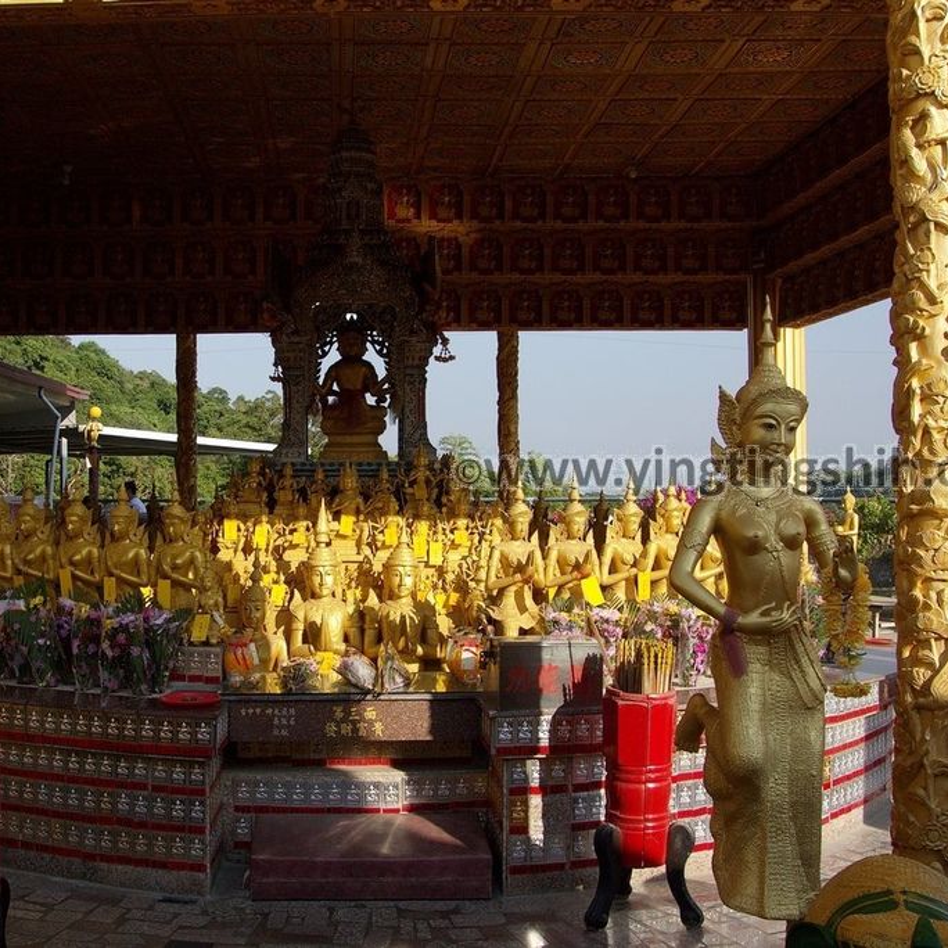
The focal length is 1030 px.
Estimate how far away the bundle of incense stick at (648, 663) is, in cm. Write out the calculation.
Edge pixels: (614, 666), (675, 666)
Real span ≈ 26.6 cm
Span in pixels = 675 − 614 = 61 px
Depth = focal length × real span / span in pixels = 1030 × 26.6 / 61 = 449.1 cm
